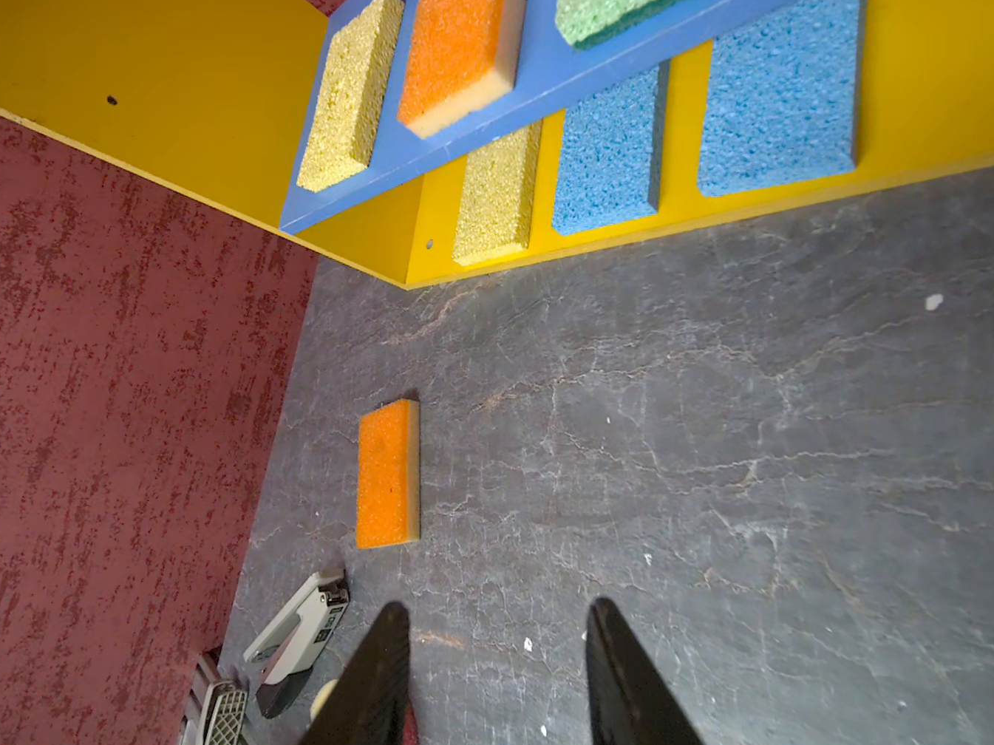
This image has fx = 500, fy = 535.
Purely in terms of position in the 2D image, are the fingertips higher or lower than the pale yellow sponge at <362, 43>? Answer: The fingertips are lower in the 2D image.
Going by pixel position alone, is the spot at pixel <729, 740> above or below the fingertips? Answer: The spot at pixel <729, 740> appears below the fingertips in the image.
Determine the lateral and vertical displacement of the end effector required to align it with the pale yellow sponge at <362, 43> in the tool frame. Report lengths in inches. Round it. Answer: It's 4 inches left and 4 inches up in the gripper's frame.
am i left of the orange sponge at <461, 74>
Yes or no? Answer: no
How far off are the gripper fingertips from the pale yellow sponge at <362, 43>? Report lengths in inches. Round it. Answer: Approximately 14 inches.
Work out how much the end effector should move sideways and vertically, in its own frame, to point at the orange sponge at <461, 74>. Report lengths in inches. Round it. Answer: The sideways and vertical offset from the gripper's axis to the orange sponge at <461, 74> is 1 inch left and 4 inches up.
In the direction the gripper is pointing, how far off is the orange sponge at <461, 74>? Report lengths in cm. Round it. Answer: Close to 20 centimeters.
